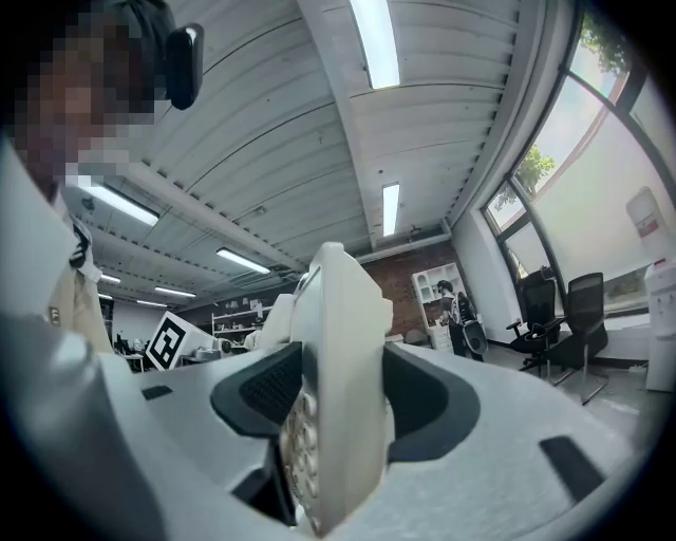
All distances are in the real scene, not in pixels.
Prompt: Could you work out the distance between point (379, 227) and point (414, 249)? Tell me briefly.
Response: The estimated distance from point (414, 249) to point (379, 227) is 1.26 meters.

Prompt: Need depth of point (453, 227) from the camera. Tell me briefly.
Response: Looking through the camera, point (453, 227) is about 3.22 meters away.

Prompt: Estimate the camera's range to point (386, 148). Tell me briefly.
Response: Point (386, 148) appears at a camera distance of 1.49 meters.

